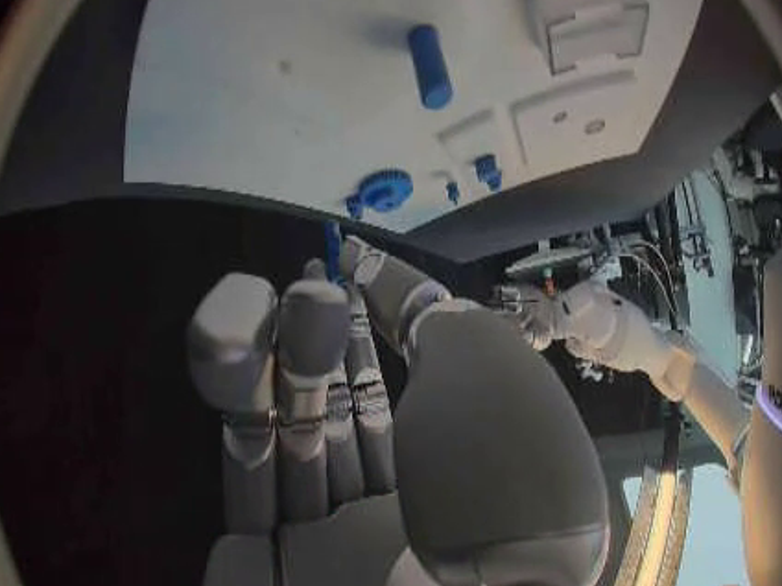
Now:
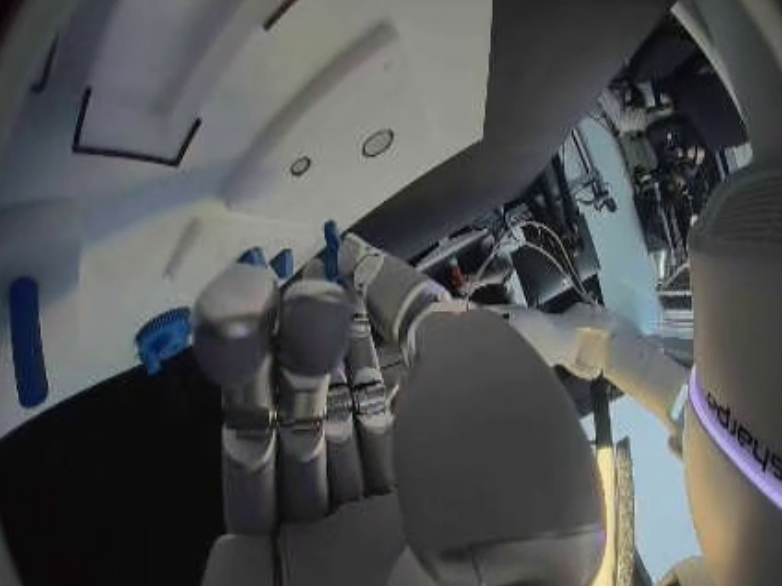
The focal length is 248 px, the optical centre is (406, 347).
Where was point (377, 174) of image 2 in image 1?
[575, 145]
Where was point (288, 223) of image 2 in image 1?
[516, 149]
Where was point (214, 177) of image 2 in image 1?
[524, 89]
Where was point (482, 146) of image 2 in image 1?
[634, 157]
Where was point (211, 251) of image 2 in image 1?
[473, 136]
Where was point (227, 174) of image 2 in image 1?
[530, 92]
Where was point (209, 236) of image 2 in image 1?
[484, 123]
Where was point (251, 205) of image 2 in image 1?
[518, 120]
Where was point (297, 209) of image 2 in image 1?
[529, 142]
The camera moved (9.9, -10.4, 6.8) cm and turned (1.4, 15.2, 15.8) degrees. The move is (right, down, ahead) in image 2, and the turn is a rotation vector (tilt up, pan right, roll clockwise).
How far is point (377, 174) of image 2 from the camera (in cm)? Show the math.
Match in image 1: (575, 145)
Lens distortion: too large to triangulate
Estimated depth ≈ 18.1 cm
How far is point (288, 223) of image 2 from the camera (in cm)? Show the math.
Match in image 1: (516, 149)
Lens distortion: too large to triangulate
Estimated depth ≈ 17.3 cm
